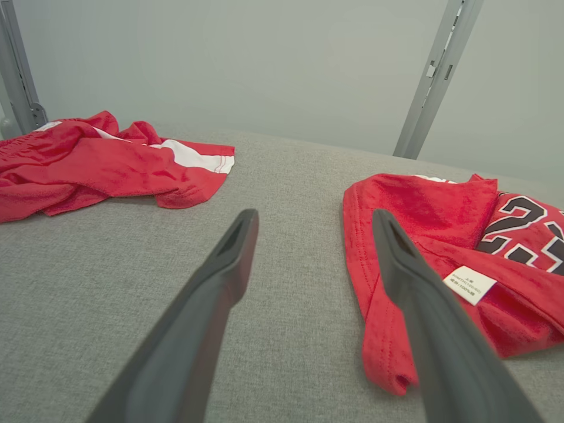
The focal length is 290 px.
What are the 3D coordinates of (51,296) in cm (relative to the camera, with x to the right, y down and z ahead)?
(-15.7, 5.9, 20.4)

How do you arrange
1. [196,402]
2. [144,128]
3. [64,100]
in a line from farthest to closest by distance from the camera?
1. [64,100]
2. [144,128]
3. [196,402]

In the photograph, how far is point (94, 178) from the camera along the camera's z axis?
0.271 meters

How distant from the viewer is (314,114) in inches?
28.83

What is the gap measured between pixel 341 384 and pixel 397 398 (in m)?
0.037

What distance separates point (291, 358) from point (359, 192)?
16.8 centimetres

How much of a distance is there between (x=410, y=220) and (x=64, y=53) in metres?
0.851

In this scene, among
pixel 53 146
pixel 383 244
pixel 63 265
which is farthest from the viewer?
pixel 53 146

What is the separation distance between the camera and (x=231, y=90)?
71.2cm

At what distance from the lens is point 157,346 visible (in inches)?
2.41

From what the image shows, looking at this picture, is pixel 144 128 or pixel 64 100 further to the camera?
pixel 64 100

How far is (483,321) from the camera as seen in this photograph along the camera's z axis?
18.9 centimetres

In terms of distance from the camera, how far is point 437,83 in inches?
26.21

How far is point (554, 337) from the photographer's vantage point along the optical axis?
0.180 m

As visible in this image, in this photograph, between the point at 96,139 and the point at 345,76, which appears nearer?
the point at 96,139

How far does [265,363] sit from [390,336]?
82 mm

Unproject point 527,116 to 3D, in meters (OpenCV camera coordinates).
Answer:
(0.641, -0.248, 0.683)

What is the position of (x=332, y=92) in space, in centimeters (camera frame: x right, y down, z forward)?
(12.6, -29.7, 69.7)

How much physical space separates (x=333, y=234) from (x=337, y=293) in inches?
2.64

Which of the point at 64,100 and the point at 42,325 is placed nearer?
the point at 42,325

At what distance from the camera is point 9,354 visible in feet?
0.569

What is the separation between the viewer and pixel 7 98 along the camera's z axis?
25.38 inches

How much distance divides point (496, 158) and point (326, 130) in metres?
0.492
